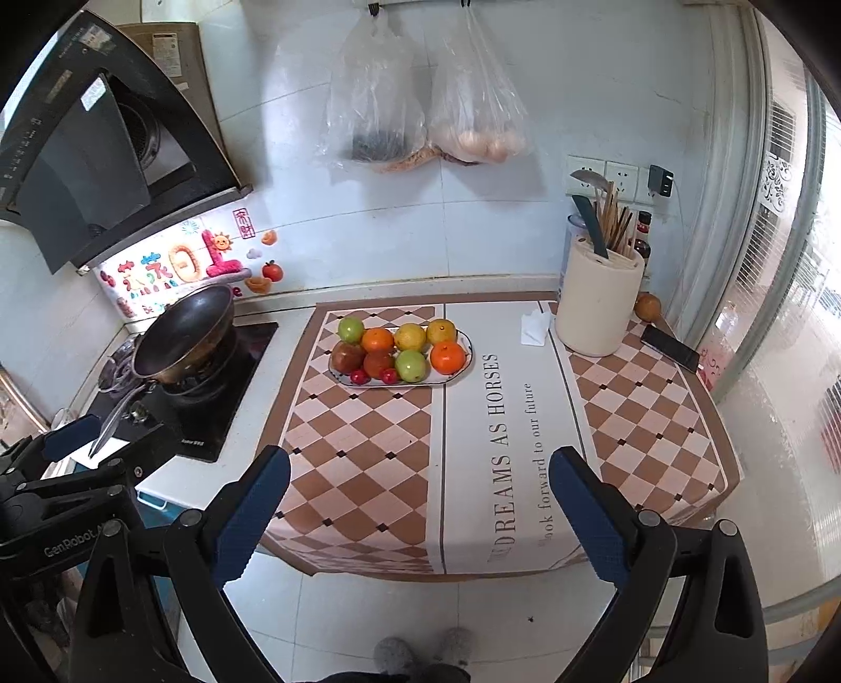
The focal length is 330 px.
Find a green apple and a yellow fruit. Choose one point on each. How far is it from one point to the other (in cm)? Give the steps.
Green apple: at (410, 363), depth ≈ 56.4 cm
Yellow fruit: at (442, 330), depth ≈ 60.7 cm
Difference across the image ≈ 8.5 cm
Depth difference = 60.7 − 56.4 = 4.3 cm
Straight-line distance = √(difference across the image² + depth difference²) = √(8.5² + 4.3²) = 9.5 cm
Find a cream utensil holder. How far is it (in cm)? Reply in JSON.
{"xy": [600, 290], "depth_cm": 49.8}
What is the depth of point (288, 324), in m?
0.783
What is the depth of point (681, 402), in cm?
48.1
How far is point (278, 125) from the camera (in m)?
0.495
